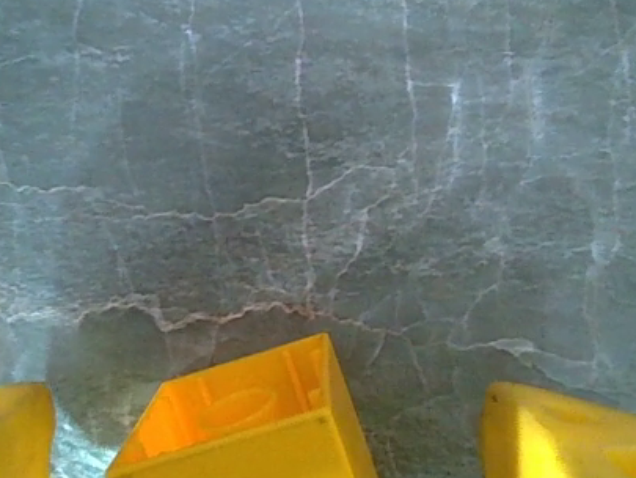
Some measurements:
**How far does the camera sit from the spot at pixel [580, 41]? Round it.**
10 cm

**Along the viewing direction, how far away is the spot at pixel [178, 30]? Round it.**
10 cm

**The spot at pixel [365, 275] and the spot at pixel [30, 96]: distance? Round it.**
7 cm

